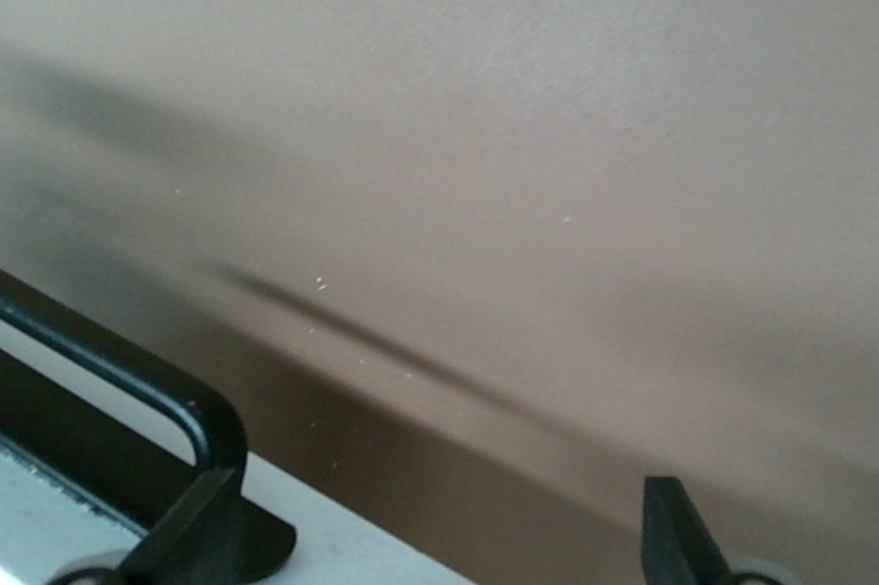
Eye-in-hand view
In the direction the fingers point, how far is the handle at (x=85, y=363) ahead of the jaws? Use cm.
Close to 2.0 centimetres.
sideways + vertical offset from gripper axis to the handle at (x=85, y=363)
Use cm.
Move 9.7 centimetres left and 2.5 centimetres up.
